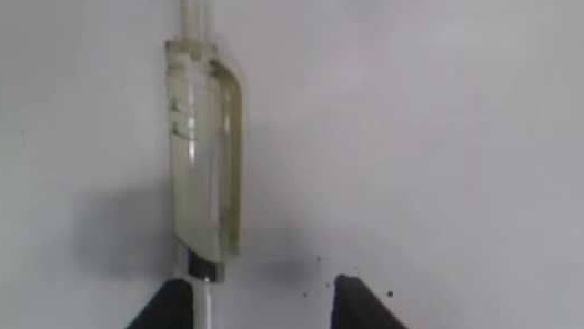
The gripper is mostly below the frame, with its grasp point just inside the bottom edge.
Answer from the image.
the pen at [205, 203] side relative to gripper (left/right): Left.
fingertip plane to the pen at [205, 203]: 0.7 cm.
